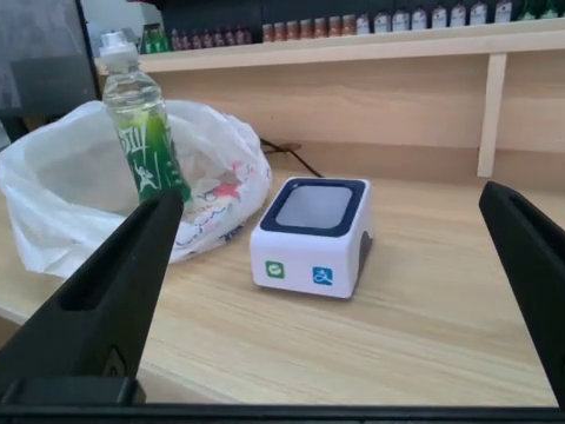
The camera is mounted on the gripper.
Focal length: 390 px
Operator: What's the distance from my viewpoint to the point at (111,108) in inches?
Robot: 18.6
Operator: How far off is the point at (393,137) from the point at (359,349) in inches?
Robot: 17.3
Operator: In this photo, does the point at (485,358) lie less than 7 in from the point the shot was taken from? Answer yes or no.
Robot: No
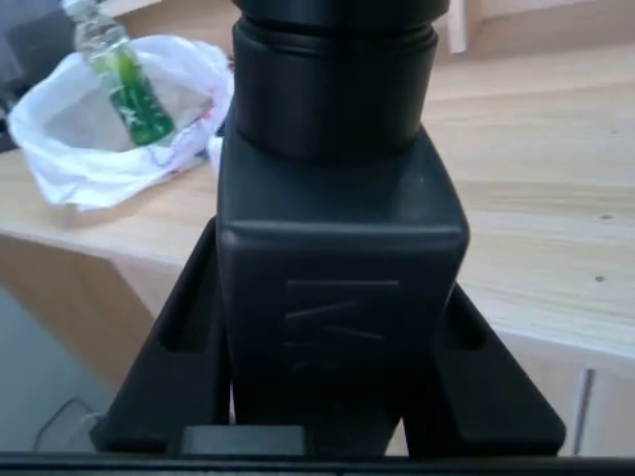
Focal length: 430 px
Operator: What's the distance from my viewpoint to the point at (246,73) in inches?
Robot: 2.6
Operator: How far off is the point at (45,398) from the point at (16,417) in inches?
Robot: 4.5
Operator: In this photo, does the point at (115,50) lie less than 14 in from the point the shot was taken from? Answer yes or no.
Robot: No
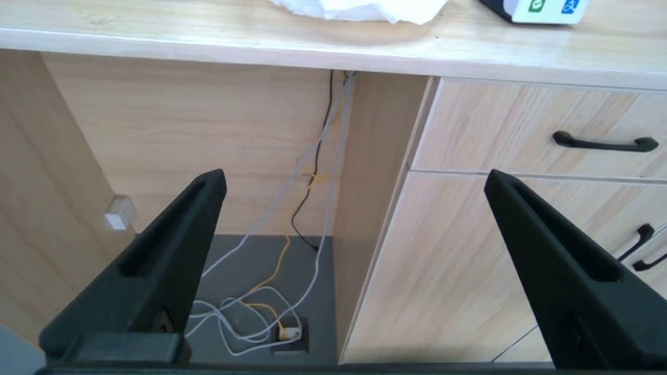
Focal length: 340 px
Operator: What's the distance from my viewpoint to the point at (169,36) in inches?
Robot: 12.8
Operator: How far off is the point at (301,183) from the point at (169,36) in inches?
Robot: 32.8
Operator: In this photo, does the point at (469,318) lie less than 10 in from the point the shot was taken from? Answer yes or no.
Robot: No
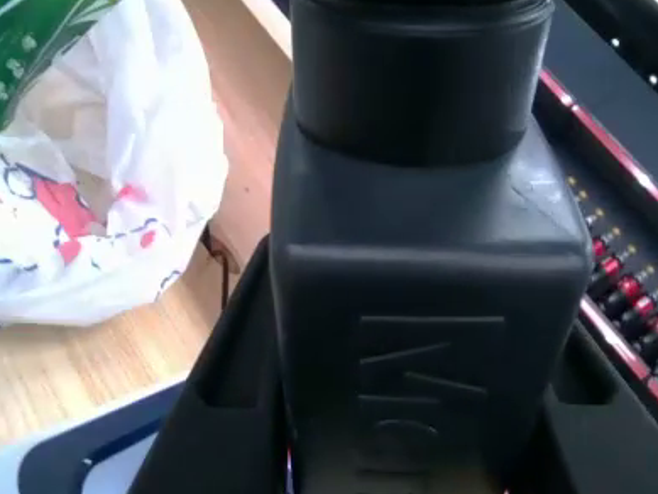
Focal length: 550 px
Operator: What's the distance from my viewpoint to the point at (92,469) in inches?
Robot: 5.9
Operator: How far off is the point at (374,430) from the point at (158,406) in inches?
Robot: 5.0
Operator: In this photo, does the point at (158,406) lie less than 15 in from the point the shot was taken from? Answer yes or no.
Robot: Yes
